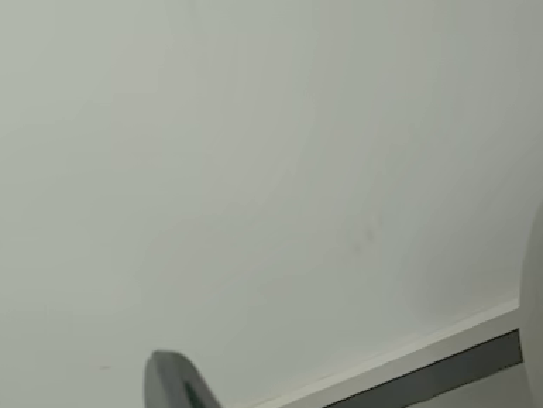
Estimate how far from the lens pixel [318, 260] is.
Approx. 70.5 centimetres

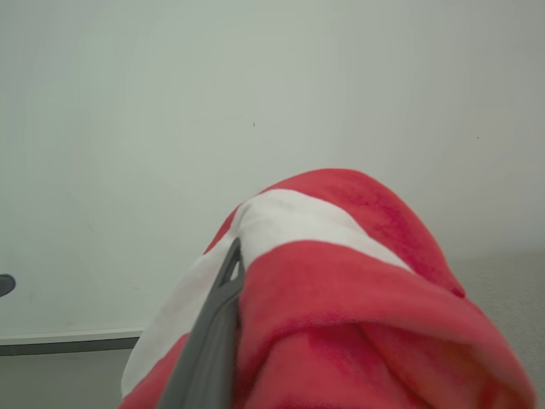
Estimate how far from the lens pixel [76, 66] is.
Approx. 54.9 centimetres

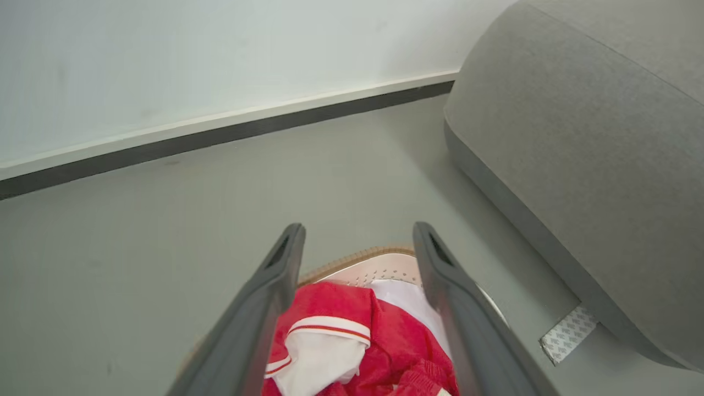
Estimate how far from the lens pixel [449, 56] is.
Approx. 69.4 centimetres

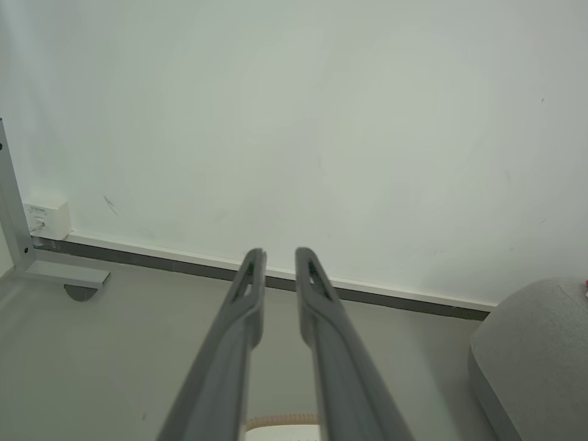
Estimate how far from the lens the white wall at [309, 122] is.
Approx. 62.1 centimetres

